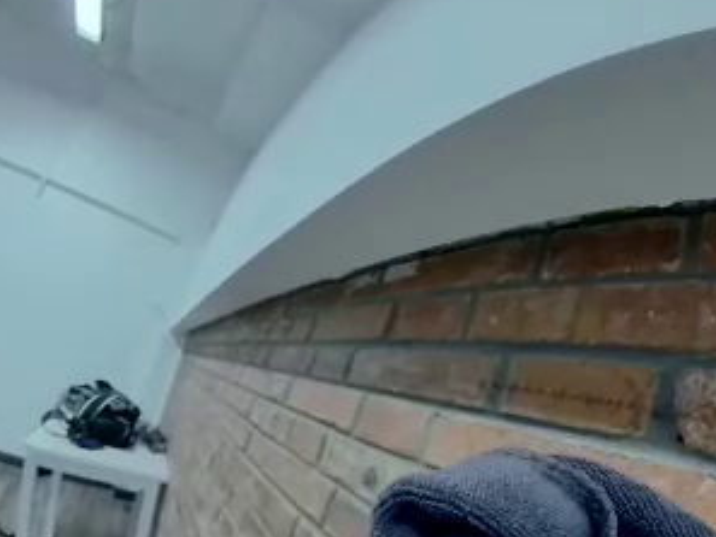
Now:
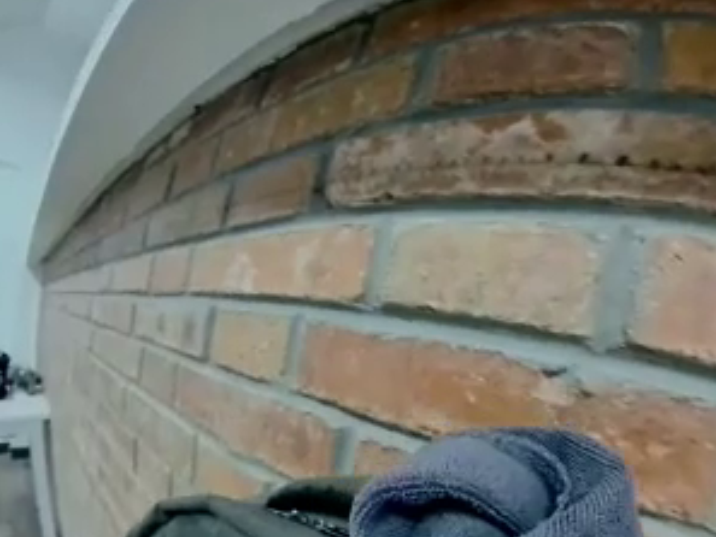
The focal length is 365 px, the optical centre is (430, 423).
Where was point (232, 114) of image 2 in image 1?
[492, 273]
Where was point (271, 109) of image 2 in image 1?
[560, 287]
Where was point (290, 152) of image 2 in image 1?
[603, 352]
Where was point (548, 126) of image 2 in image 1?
out of view
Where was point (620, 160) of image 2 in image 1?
out of view
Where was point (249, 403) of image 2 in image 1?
out of view
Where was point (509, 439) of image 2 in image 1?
moved
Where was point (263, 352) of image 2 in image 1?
out of view
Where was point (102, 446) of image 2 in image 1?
out of view
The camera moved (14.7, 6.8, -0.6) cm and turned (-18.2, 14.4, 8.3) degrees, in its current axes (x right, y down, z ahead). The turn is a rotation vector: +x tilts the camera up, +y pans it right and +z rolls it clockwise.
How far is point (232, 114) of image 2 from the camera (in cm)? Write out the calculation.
Match in image 1: (492, 273)
Lens distortion: too large to triangulate
Depth ≈ 26.3 cm
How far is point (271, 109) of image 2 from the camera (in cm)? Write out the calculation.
Match in image 1: (560, 287)
Lens distortion: too large to triangulate
Depth ≈ 23.1 cm
